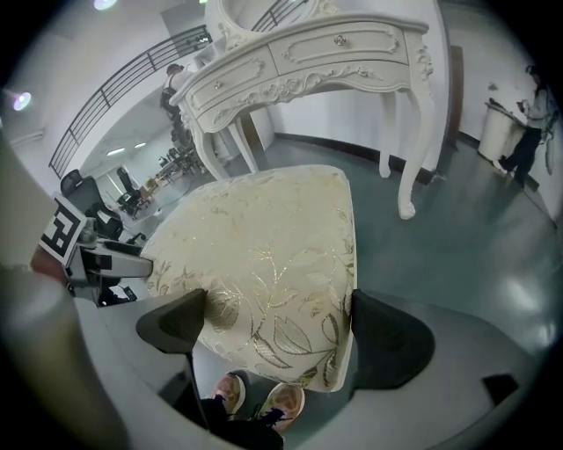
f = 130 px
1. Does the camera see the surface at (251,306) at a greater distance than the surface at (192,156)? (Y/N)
N
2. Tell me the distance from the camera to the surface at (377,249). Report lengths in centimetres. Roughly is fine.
50
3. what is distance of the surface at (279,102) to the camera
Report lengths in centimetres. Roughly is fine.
38
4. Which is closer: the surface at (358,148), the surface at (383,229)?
surface at (383,229)
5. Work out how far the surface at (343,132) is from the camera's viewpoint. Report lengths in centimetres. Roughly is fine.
103
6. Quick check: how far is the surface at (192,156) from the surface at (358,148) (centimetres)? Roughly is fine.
257
